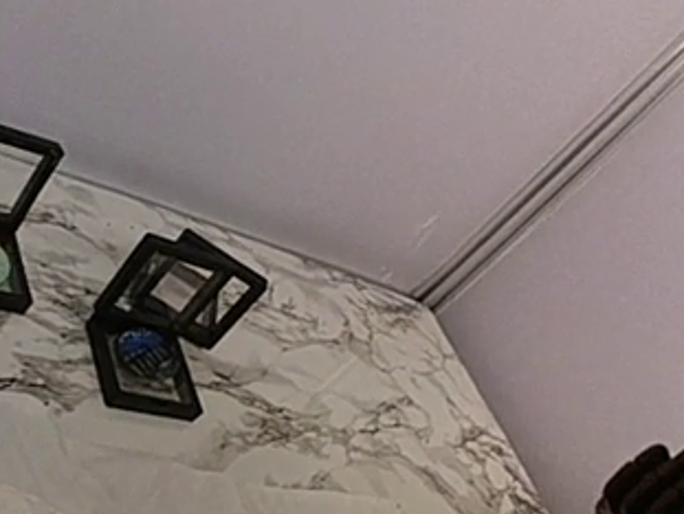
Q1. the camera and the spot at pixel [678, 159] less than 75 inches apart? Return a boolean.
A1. true

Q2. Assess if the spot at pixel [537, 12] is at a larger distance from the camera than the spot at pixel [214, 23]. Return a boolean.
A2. true

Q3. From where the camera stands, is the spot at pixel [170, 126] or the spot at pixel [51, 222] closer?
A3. the spot at pixel [51, 222]

